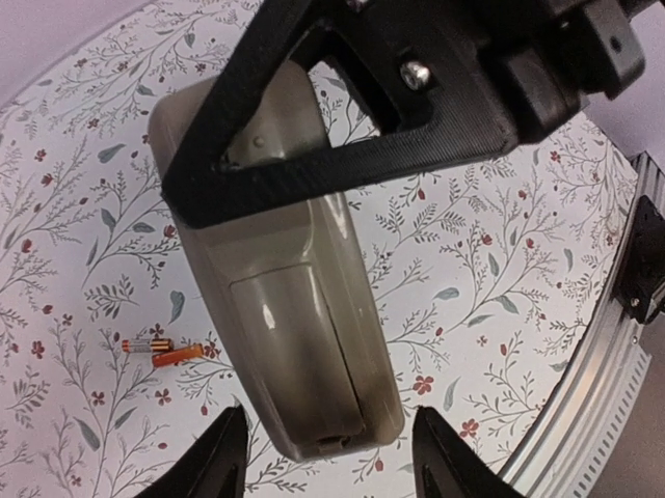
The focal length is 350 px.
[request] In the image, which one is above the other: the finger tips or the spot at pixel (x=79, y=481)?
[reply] The finger tips
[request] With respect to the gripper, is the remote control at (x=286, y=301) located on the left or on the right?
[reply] Left
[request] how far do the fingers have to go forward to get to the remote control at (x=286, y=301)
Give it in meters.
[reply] 0.015 meters
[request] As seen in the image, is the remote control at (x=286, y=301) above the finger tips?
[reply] Yes
